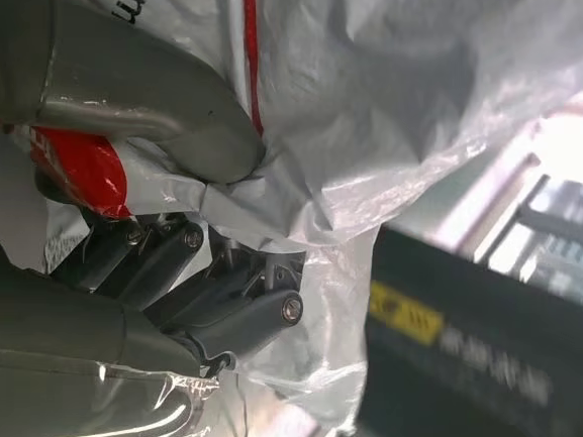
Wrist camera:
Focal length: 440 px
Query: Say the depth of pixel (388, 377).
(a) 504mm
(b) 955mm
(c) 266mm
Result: (c)
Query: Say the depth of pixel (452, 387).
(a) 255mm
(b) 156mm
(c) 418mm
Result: (a)
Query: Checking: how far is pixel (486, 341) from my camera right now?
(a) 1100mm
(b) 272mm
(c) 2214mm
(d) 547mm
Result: (b)
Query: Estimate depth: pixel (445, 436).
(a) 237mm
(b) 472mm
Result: (a)
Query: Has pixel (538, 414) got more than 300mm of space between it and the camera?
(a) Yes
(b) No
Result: (b)
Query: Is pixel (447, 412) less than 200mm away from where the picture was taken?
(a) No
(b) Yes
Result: (a)
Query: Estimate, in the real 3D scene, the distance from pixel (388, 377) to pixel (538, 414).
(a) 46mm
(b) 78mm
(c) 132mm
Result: (b)
